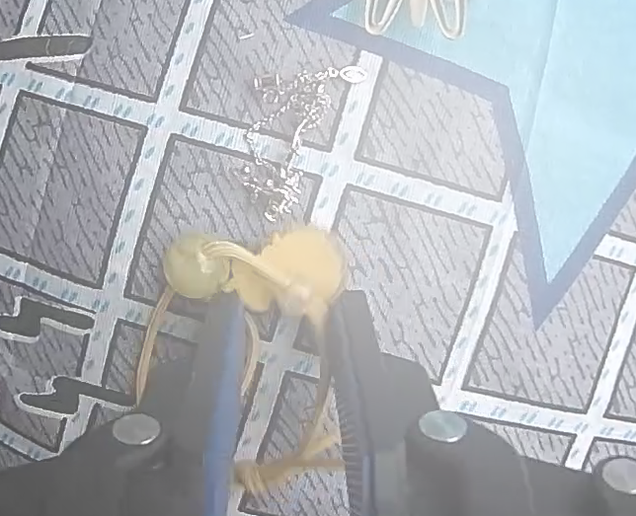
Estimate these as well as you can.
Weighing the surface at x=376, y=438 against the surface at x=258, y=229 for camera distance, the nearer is the surface at x=376, y=438.
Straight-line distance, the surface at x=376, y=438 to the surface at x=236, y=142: 0.065 m.
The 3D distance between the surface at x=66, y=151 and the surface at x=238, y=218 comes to 0.038 m.
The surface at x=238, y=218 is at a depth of 0.117 m.
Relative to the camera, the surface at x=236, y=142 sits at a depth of 0.115 m.
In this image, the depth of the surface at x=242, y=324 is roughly 0.104 m.
